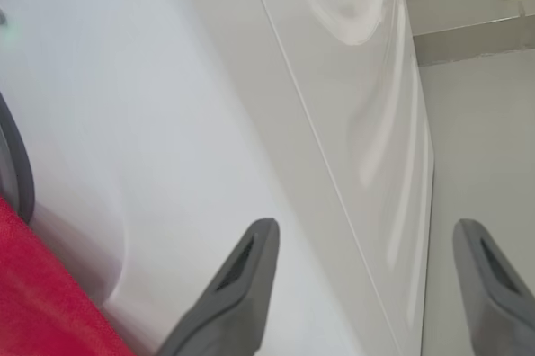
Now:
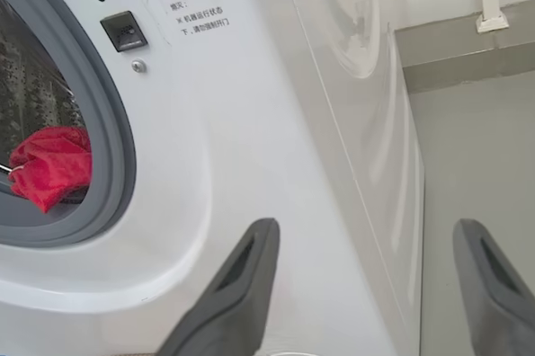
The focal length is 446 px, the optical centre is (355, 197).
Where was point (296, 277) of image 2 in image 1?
hidden
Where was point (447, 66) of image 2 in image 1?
[464, 36]
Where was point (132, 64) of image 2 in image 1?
out of view
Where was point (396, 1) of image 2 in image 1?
out of view
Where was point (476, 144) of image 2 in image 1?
[493, 126]
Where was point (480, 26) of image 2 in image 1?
out of view
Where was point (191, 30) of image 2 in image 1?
out of view
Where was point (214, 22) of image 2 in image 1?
out of view
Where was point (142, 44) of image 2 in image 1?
out of view
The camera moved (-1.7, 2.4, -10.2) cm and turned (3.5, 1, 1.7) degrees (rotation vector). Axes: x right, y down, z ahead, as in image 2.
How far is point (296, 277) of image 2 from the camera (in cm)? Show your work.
Match in image 1: hidden, so can't triangulate
Estimated depth ≈ 37.0 cm
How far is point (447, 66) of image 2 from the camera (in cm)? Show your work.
Match in image 1: (464, 36)
Lens distortion: small
Corrected for the turn = (464, 36) rotated by (-3.5, -1, -1.7) degrees = (449, 64)
Shift in x = 449 − 447 = 2 px, too small to triangulate
Estimated depth ≈ 107.2 cm
